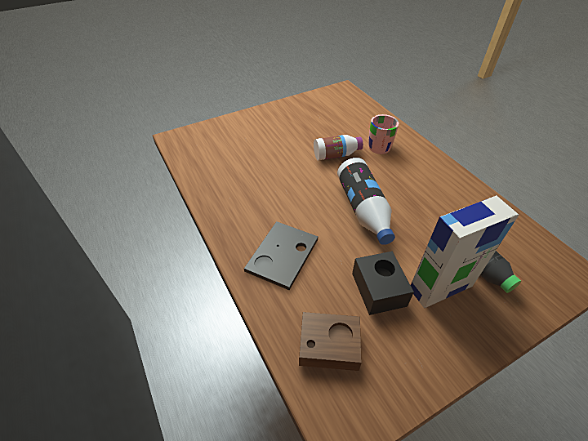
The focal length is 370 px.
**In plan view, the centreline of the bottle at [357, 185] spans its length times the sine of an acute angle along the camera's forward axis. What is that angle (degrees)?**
77°.

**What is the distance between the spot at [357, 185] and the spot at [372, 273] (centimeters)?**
19.7 cm.

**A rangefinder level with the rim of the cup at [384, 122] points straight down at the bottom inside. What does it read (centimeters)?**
6.6 cm.

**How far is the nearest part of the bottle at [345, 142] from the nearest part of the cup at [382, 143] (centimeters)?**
2.2 cm.

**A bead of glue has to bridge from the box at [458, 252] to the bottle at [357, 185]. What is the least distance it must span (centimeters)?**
8.5 cm.

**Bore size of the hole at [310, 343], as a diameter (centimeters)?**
1.3 cm.

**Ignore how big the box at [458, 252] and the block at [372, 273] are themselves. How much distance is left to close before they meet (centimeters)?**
1.7 cm.

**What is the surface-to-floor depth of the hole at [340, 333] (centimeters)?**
0.8 cm.

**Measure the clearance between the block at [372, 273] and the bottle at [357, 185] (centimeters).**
3.5 cm.

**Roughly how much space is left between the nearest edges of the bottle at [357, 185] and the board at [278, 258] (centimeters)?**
8.3 cm.

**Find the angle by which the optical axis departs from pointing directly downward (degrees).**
42°.

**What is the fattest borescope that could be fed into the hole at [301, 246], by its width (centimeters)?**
2.0 cm.

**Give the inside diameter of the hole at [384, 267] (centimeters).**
3.4 cm.

